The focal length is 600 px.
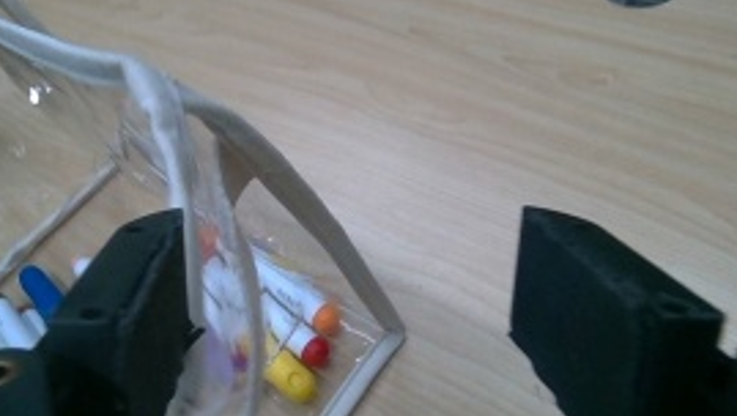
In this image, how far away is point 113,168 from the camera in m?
0.40

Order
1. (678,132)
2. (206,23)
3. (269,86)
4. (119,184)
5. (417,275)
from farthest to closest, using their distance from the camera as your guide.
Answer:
(206,23), (269,86), (119,184), (678,132), (417,275)

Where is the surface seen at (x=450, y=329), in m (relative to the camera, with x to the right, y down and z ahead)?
(0.040, 0.061, 0.304)

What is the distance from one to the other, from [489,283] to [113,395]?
0.873 feet

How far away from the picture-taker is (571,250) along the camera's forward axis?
0.09 metres

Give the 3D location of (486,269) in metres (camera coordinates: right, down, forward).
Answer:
(0.061, 0.032, 0.321)

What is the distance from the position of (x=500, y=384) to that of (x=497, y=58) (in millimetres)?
224

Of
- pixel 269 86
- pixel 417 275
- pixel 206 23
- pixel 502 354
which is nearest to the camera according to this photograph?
pixel 502 354

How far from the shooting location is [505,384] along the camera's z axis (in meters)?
0.28

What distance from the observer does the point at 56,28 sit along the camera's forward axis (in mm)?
531

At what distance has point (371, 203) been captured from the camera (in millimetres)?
357

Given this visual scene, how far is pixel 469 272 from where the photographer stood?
0.32 meters

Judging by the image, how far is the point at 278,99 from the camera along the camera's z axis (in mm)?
422

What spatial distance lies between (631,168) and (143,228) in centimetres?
31.2

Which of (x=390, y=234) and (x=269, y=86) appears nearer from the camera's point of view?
(x=390, y=234)

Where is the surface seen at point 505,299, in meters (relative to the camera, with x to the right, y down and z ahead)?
(0.068, 0.046, 0.310)

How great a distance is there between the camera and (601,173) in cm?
34.7

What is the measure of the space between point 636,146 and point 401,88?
147 millimetres

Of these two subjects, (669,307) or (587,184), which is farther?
(587,184)

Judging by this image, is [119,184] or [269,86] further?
[269,86]

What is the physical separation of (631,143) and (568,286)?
297mm

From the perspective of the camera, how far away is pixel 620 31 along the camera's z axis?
16.13 inches

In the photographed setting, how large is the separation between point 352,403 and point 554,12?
0.30 m
